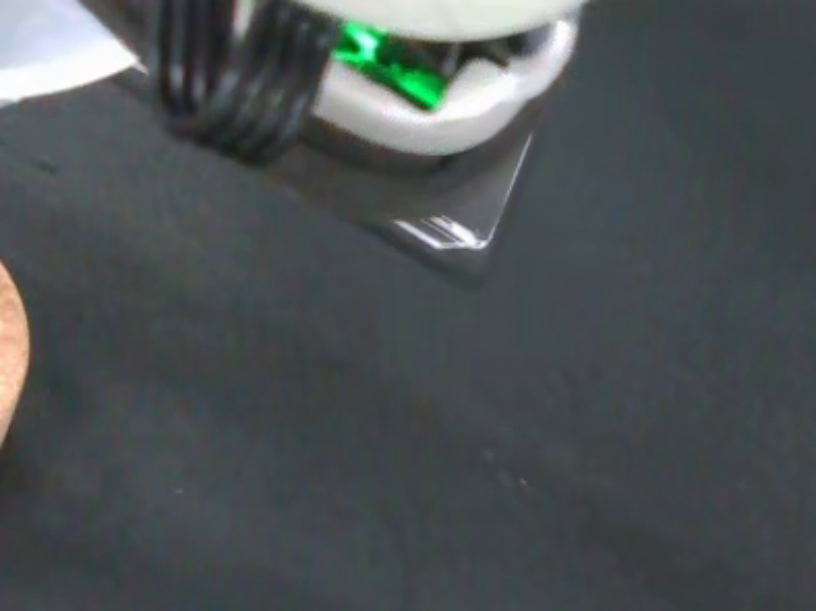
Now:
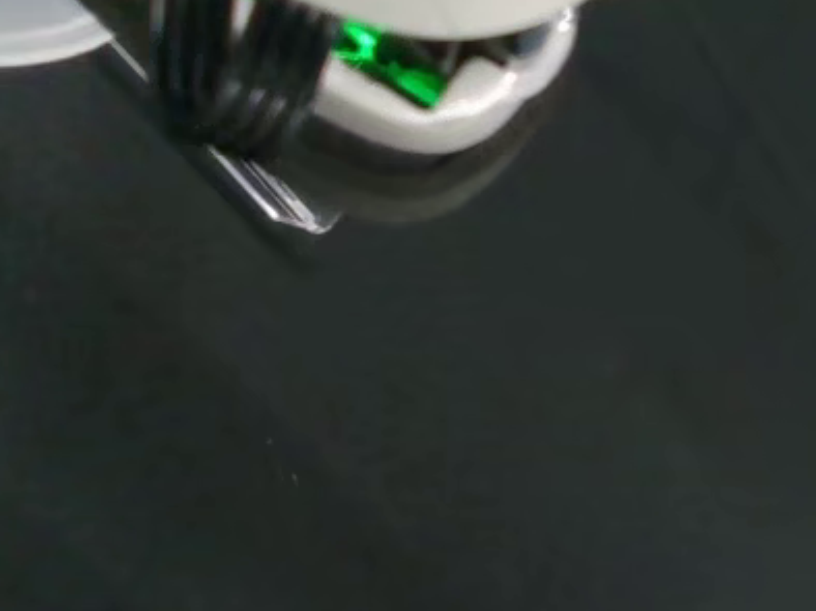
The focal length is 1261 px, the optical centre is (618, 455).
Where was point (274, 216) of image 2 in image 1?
[437, 245]
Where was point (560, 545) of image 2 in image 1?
[806, 487]
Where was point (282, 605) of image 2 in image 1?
[544, 605]
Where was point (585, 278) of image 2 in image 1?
[757, 221]
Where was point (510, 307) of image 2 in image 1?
[689, 269]
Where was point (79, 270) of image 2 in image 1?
[273, 342]
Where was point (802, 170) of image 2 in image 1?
out of view
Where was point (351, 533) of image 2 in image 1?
[591, 522]
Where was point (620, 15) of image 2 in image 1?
out of view
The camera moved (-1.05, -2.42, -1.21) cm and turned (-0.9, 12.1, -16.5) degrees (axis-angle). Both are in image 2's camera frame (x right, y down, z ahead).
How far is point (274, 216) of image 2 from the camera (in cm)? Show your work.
In image 1: (437, 245)
Lens distortion: small
Without the rotation = (437, 245) rotated by (0.9, -12.1, 16.5) degrees = (231, 129)
Shift in y = 129 - 216 = -87 px
Pixels from centre = 129 - 455 = -326 px
Depth = (focal length × move down - pixels from centre × move ahead) / shift = (1261 × (-2.42) - (-326) × (-1.21)) / (-87) = (-3051.62 - 394.46) / (-87) = -3446.08 / (-87) = 39.6 cm
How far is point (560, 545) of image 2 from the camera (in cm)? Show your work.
In image 1: (806, 487)
Lens distortion: small
Without the rotation = (806, 487) rotated by (0.9, -12.1, 16.5) degrees = (528, 481)
Shift in y = 481 - 545 = -64 px
Pixels from centre = 481 - 455 = 26 px
Depth = (focal length × move down - pixels from centre × move ahead) / shift = (1261 × (-2.42) - 26 × (-1.21)) / (-64) = (-3051.62 - (-31.46)) / (-64) = -3020.16 / (-64) = 47.2 cm
